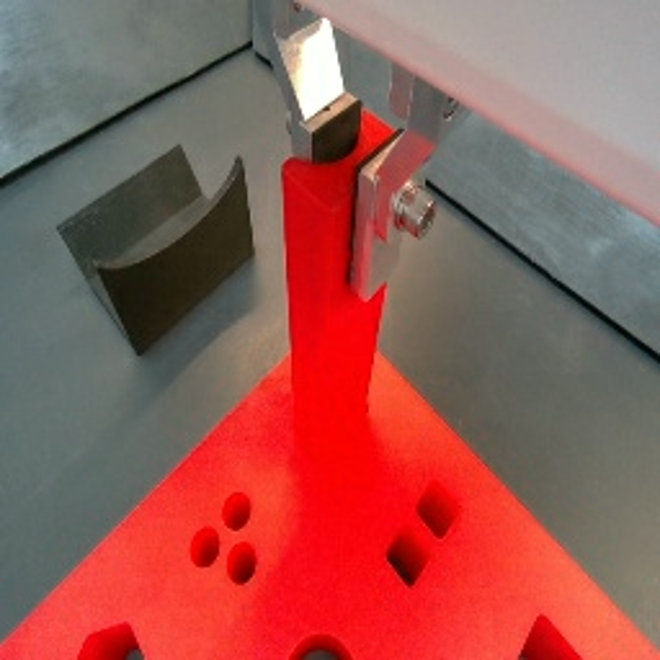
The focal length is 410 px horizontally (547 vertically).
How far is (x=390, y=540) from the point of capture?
206mm

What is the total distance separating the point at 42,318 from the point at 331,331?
29.1 centimetres

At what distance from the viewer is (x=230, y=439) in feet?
0.75

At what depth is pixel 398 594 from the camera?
7.66 inches

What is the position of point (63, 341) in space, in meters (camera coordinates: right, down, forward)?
(-0.206, 0.005, 0.319)

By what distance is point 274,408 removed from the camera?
23.9 centimetres

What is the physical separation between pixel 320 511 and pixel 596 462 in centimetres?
20.4

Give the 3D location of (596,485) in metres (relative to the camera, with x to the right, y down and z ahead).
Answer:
(0.187, 0.078, 0.272)

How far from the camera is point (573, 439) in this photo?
28.7 centimetres

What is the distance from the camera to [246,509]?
0.22 meters

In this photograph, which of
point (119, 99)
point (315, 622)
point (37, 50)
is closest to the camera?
point (315, 622)

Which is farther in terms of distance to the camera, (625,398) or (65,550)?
(625,398)

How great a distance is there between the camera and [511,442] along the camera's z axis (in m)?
0.29

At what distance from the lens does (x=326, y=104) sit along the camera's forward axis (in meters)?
0.13

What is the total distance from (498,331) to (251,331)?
201 millimetres

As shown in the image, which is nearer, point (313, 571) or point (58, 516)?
point (313, 571)

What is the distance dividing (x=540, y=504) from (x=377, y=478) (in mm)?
126

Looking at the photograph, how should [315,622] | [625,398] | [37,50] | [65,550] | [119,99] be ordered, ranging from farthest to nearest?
1. [119,99]
2. [37,50]
3. [625,398]
4. [65,550]
5. [315,622]

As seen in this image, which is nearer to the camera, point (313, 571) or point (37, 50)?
point (313, 571)

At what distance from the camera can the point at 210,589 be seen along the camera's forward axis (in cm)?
19.5

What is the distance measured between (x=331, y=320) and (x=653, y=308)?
305 millimetres

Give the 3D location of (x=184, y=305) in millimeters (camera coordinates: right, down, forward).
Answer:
(-112, -17, 327)

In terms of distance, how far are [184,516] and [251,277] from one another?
179 millimetres
